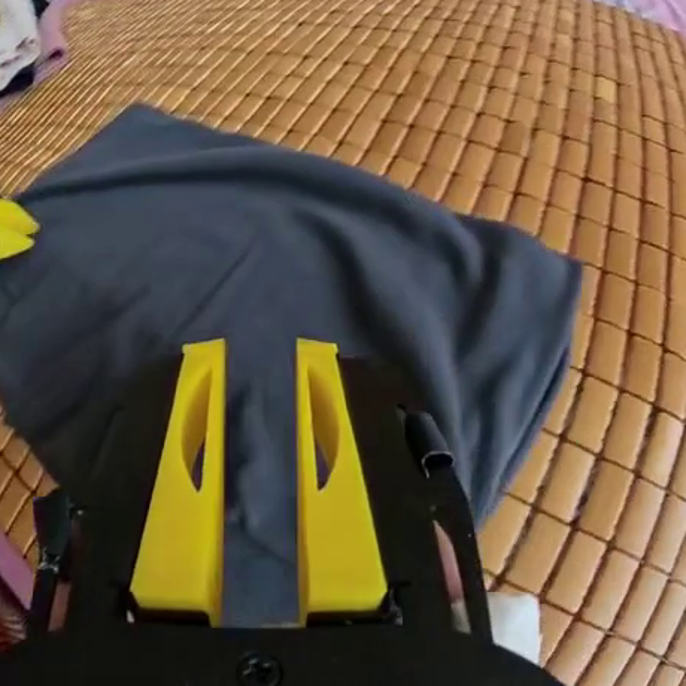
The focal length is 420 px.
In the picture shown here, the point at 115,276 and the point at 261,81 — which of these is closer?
the point at 115,276

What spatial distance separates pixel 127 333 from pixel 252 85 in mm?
249

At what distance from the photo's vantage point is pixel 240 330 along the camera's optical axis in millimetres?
213

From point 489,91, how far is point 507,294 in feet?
0.63

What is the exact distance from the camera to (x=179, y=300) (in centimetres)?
22.5

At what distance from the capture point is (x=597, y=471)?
0.17 m

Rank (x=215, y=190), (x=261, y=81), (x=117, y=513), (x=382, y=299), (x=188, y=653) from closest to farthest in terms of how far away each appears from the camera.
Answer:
(x=188, y=653), (x=117, y=513), (x=382, y=299), (x=215, y=190), (x=261, y=81)

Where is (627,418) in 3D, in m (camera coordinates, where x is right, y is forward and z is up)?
(0.141, 0.181, -0.036)

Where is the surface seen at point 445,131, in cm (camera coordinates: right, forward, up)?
(7.7, 27.5, 14.8)

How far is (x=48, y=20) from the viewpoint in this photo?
436mm

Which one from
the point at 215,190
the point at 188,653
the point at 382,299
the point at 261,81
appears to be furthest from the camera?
the point at 261,81

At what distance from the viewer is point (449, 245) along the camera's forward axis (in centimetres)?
22.1

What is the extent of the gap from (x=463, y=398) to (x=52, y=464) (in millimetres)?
224

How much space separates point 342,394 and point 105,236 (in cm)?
24.3

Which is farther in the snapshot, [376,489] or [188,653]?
[376,489]

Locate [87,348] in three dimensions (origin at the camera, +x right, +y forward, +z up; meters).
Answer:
(-0.153, 0.220, -0.003)

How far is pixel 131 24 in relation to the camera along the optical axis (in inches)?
17.96

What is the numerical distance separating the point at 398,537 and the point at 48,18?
2.707ft

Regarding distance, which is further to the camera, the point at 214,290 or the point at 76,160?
the point at 76,160

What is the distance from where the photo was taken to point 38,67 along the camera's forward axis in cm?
40.8

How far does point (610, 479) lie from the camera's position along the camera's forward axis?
17.1 cm

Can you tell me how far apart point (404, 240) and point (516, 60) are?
0.23 meters

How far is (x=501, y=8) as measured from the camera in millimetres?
343
